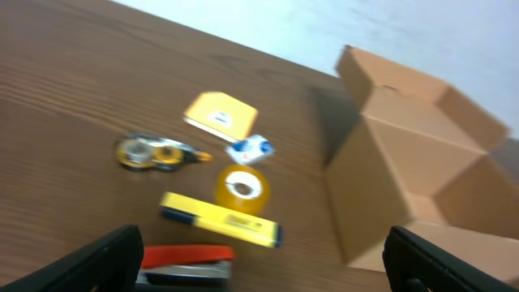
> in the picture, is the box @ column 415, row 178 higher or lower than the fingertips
The box @ column 415, row 178 is higher in the picture.
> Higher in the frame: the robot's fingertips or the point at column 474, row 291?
The robot's fingertips are higher in the frame.
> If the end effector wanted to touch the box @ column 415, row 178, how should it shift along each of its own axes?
In the end effector's own frame, reaching the box @ column 415, row 178 takes a move of 22 cm to the right, 13 cm down and 24 cm forward.
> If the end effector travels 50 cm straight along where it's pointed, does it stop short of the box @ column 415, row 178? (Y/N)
N
